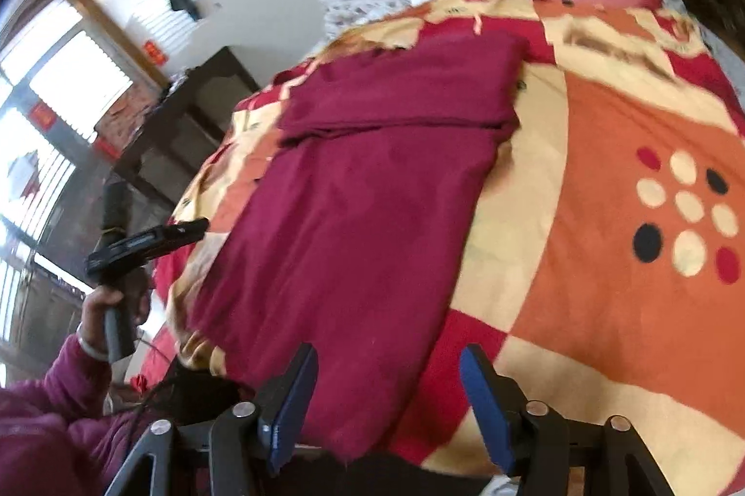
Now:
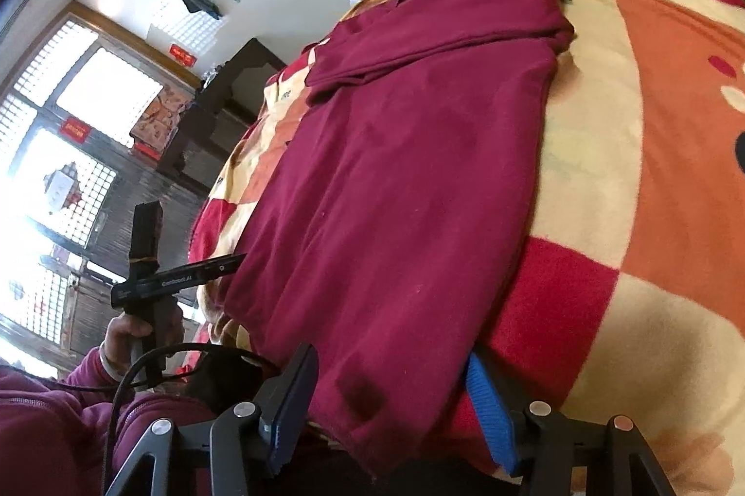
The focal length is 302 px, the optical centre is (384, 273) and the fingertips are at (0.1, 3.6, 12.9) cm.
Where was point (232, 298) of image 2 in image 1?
[208, 325]
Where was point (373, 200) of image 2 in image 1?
[335, 261]
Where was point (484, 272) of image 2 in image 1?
[415, 332]
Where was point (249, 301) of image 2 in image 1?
[225, 330]
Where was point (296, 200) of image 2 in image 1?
[268, 247]
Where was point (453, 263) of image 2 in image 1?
[395, 324]
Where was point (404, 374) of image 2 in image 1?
[363, 399]
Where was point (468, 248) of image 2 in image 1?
[405, 314]
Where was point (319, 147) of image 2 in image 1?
[288, 197]
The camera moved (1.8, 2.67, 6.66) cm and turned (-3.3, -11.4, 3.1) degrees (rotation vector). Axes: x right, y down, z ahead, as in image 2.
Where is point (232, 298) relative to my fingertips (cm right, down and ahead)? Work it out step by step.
Match in image 1: (208, 325)
Lens distortion: too large to triangulate
Depth ~ 27.8 cm
Right of the camera ~ -15.4 cm
Down from the camera ~ 2.5 cm
From the fingertips = (right, down, depth) - fingertips = (-15.4, 2.5, 27.8) - (0.1, 3.6, 12.9) = (-15.5, -1.1, 14.9) cm
Would closing now pinch that exact spot? no
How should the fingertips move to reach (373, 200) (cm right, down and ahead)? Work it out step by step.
Match in image 1: (335, 261)
Lens distortion: small
Corrected for the turn = (335, 261) rotated by (3.3, 11.4, -3.1) degrees = (394, 245)
Disparity in y = 245 - 200 = 45 px
Pixels from centre = 245 - 273 = -28 px
Depth = (focal length * move down - pixels from centre * move ahead) / disparity = (302 * 2.67 - (-28) * 6.66) / 45 = (806.34 - (-186.48)) / 45 = 992.82 / 45 = 22.1 cm
Right of the camera ~ -0.8 cm
Down from the camera ~ -5.5 cm
From the fingertips = (right, down, depth) - fingertips = (-0.8, -5.5, 22.1) - (0.1, 3.6, 12.9) = (-0.9, -9.1, 9.2) cm
Would closing now pinch that exact spot? no
